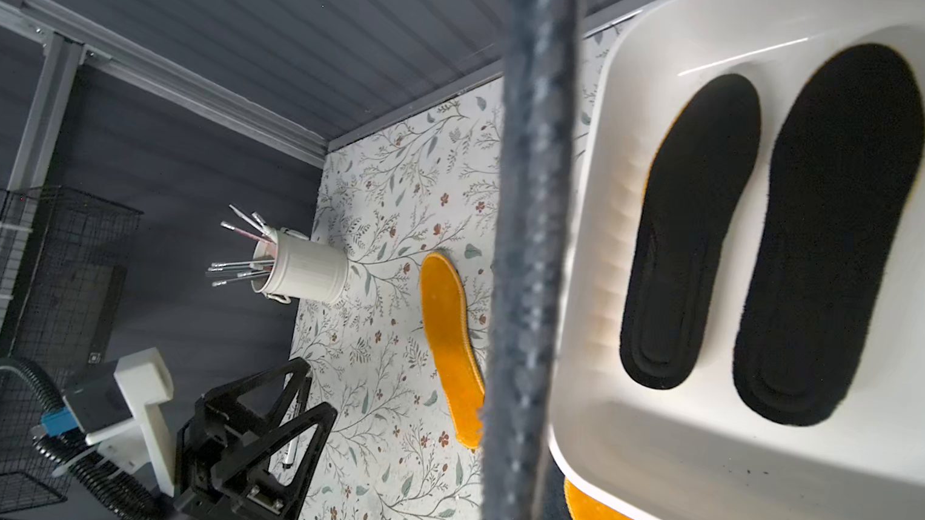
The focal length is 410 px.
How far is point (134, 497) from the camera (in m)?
0.275
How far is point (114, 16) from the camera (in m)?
0.585
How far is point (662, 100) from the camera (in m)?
0.362
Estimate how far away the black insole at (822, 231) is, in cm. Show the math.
True span ≈ 23.4 cm
Opposite edges: (766, 417), (880, 45)
Span in the image = sqrt((880 - 766)^2 + (417 - 45)^2) = 389 px
Distance from the camera = focal length * true span / span in the image = 410 * 23.4 / 389 = 24.7 cm
